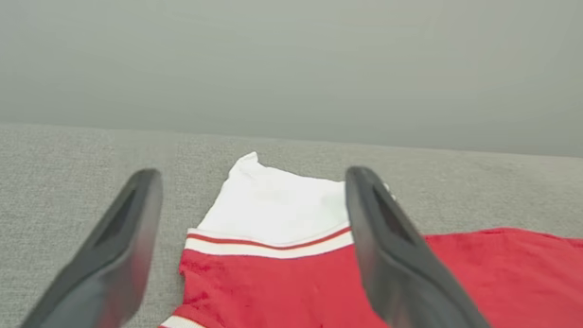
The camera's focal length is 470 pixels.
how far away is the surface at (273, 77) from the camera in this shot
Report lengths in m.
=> 0.64
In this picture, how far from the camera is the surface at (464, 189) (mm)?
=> 430
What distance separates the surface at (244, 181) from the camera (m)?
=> 0.35
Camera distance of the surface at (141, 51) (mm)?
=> 585
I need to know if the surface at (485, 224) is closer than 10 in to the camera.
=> no
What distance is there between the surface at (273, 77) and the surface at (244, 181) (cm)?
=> 32
